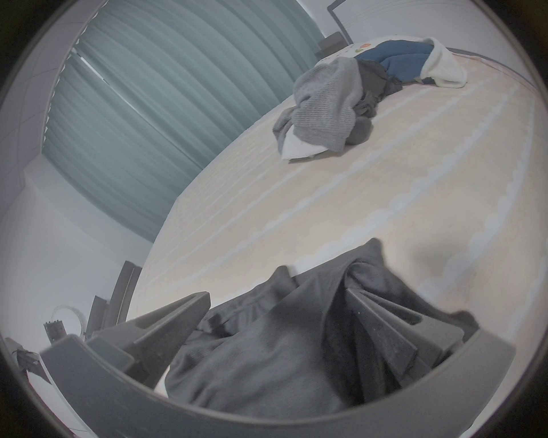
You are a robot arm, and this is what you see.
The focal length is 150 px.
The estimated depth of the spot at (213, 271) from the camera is 23.4 cm.
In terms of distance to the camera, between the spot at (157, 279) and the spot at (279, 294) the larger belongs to the spot at (157, 279).
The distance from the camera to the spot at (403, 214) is 10.7 cm.
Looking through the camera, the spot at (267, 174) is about 30.7 cm away.
